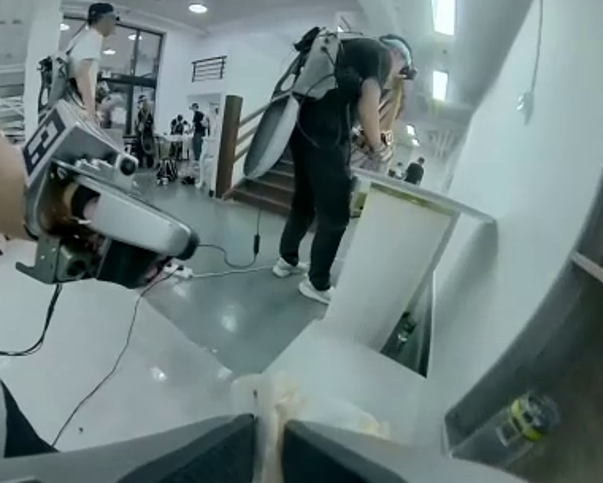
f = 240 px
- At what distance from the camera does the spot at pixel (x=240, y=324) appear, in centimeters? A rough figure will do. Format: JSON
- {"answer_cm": 104}
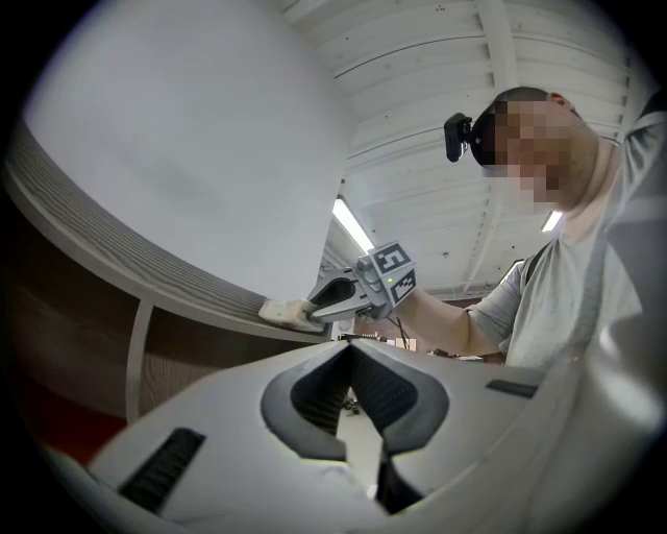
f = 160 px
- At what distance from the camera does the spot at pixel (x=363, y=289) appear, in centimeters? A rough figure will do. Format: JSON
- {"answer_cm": 25}
